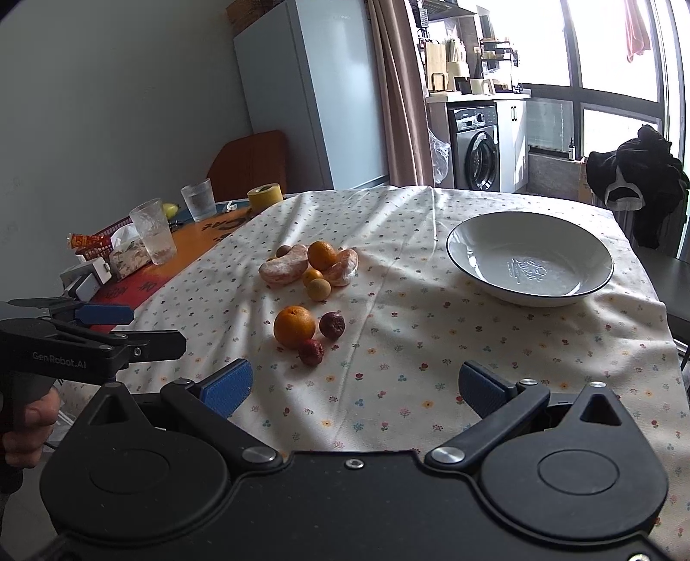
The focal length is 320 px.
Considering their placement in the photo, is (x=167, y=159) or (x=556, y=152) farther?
(x=556, y=152)

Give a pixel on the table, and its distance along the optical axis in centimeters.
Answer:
(559,354), 24.1 centimeters

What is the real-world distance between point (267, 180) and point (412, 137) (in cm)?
65.8

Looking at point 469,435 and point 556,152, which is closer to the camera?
point 469,435

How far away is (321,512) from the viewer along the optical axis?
0.139 feet

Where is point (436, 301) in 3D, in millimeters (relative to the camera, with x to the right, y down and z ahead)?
(87, 18, 333)

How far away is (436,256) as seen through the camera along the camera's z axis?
0.416 metres

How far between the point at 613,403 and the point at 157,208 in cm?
68.6

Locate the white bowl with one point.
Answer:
[466, 242]

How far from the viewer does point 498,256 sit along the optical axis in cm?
38.1

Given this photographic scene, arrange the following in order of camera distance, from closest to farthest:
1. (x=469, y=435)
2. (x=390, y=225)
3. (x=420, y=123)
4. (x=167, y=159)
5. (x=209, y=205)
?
1. (x=469, y=435)
2. (x=390, y=225)
3. (x=209, y=205)
4. (x=167, y=159)
5. (x=420, y=123)

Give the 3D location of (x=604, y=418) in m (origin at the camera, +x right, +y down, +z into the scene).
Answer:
(0.069, 0.037, 0.063)

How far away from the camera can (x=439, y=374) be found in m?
0.256

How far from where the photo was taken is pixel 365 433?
222mm

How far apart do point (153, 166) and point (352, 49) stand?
0.975 meters

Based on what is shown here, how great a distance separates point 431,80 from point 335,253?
63.38 inches

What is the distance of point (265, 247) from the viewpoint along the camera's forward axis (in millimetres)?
534

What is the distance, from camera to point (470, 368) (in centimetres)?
11.8

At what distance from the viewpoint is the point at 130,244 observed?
0.576 m
